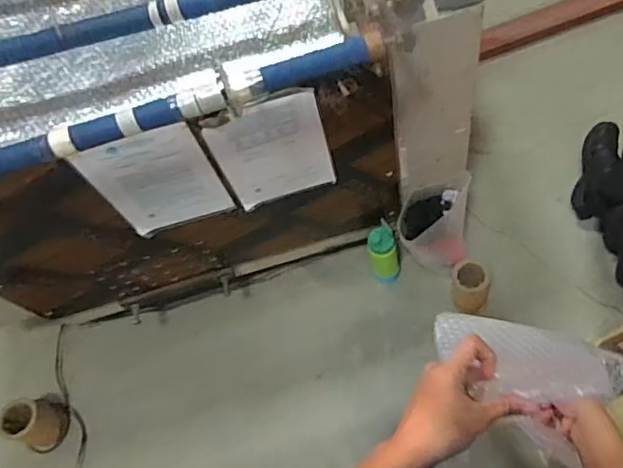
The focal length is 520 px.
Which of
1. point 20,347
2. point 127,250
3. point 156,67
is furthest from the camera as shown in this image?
point 20,347

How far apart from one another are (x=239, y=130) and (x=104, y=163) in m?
0.240

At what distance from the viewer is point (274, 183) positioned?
111.9 centimetres

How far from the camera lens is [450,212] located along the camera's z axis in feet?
4.234

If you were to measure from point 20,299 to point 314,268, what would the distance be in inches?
28.12

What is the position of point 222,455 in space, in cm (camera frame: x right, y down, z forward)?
(-22.8, 59.2, 141.5)

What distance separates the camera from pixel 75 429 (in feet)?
4.855

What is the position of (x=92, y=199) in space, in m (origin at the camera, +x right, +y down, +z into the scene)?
(-0.422, -0.065, 1.105)

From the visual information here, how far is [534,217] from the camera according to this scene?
5.005 feet

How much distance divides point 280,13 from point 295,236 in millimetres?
611

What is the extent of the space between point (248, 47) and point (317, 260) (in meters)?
0.719

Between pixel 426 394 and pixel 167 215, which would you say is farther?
pixel 167 215

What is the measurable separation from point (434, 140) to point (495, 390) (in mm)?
832

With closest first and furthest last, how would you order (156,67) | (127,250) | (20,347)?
(156,67) → (127,250) → (20,347)

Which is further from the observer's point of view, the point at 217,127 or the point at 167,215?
the point at 167,215

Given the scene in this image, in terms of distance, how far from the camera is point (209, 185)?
1.102m

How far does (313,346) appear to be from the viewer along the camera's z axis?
1.460 metres

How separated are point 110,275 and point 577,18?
1.778 m

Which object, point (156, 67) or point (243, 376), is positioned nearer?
point (156, 67)

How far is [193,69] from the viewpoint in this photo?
91.2 cm

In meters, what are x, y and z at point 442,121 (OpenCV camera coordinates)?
(0.289, -0.243, 1.113)

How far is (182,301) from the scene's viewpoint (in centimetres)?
151.3

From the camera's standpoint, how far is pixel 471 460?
129.3cm
